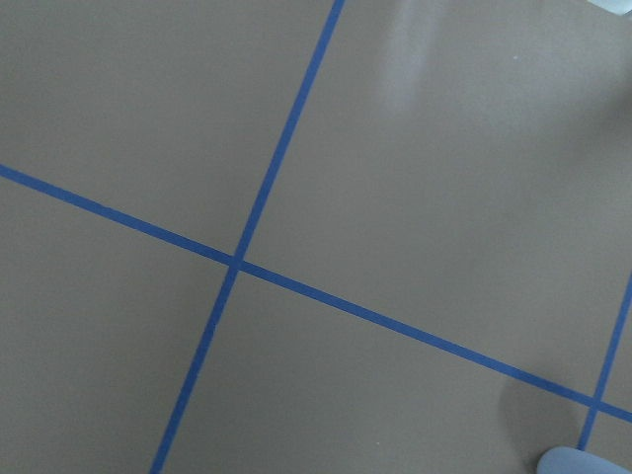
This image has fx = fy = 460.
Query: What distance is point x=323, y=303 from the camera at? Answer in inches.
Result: Looks like 17.9 inches.
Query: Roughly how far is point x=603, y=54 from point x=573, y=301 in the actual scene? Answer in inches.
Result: Looks like 10.7 inches.
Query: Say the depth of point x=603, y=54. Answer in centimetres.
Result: Depth: 49.8 centimetres.
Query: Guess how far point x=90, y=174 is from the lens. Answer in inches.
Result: Depth: 17.1 inches.
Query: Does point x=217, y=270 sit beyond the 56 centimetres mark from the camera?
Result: no
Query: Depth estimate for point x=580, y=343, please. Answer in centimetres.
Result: 48.4 centimetres or so.
